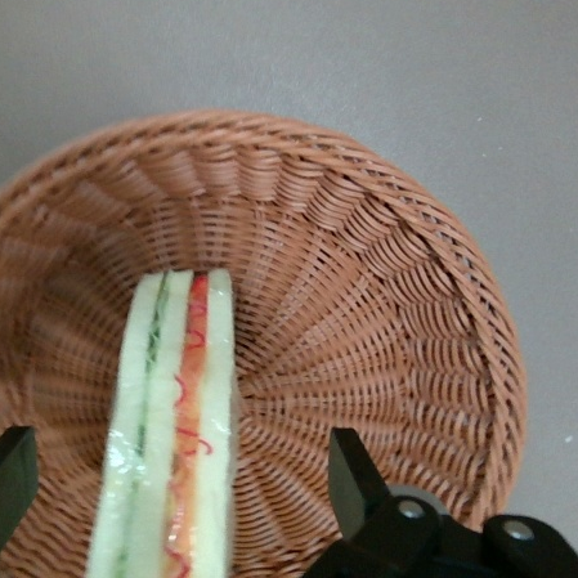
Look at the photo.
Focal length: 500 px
Can you say whether the basket seen at column 362, row 231 must move left to come in line with the gripper, which is not moving? Write 1 for yes and 0 for no.
1
Relative to the sandwich seen at column 175, row 399, how far left/right, up/down and forward/back is the basket seen at column 362, row 231, using the camera's directions?
89 millimetres right, 74 millimetres up, 35 millimetres forward
